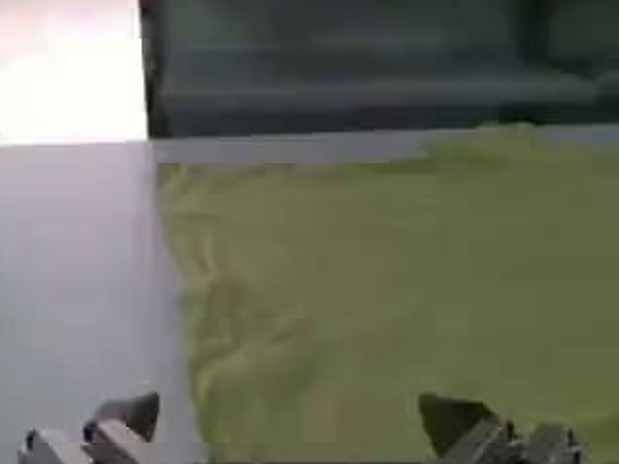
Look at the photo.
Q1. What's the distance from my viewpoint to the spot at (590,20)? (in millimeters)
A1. 1607 mm

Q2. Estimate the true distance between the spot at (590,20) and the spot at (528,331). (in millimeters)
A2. 1477 mm

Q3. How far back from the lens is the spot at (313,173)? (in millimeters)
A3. 583 mm

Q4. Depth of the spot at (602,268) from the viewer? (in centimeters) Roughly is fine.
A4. 43 cm

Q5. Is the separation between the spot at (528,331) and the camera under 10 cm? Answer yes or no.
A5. No

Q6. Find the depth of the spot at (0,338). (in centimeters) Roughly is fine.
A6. 33 cm

